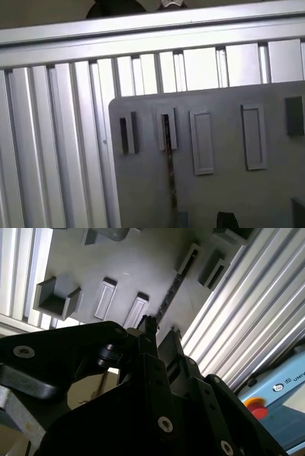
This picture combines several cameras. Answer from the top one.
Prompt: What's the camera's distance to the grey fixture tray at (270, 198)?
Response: Approximately 265mm.

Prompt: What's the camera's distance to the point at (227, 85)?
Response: Approximately 276mm.

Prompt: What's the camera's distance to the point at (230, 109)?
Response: Approximately 268mm.

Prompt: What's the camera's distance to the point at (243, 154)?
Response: Approximately 267mm.

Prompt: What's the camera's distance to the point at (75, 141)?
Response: Approximately 288mm.

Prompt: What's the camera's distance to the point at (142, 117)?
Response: Approximately 274mm.

